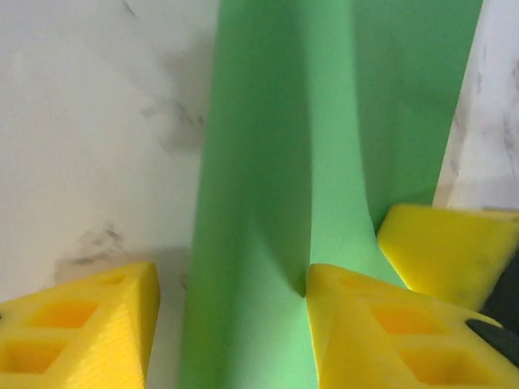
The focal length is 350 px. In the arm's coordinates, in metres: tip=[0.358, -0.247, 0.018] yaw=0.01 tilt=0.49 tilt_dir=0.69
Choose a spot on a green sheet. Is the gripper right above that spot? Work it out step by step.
Green sheet: pixel (275, 118)
Where the gripper would land: (229, 276)
Error right in the picture ≈ 0.012 m
Error up in the picture ≈ 0.043 m
Picture right, in the arm's axes = (cos(yaw), sin(yaw)) = (cos(0.01), sin(0.01)) = (1.000, 0.010)
Picture up, in the arm's axes = (-sin(yaw), cos(yaw)) = (-0.010, 1.000)
Move = error right × picture right + error up × picture up = 0.012 × (1.000, 0.010) + 0.043 × (-0.010, 1.000) = (0.012, 0.043) m
Target = tip + move = (0.358, -0.247) + (0.012, 0.043) = (0.370, -0.204) m
Length of the move = √(0.012² + 0.043²) = 0.045 m
Lined up (within 0.02 m)? 0.045 ≥ 0.02, so no
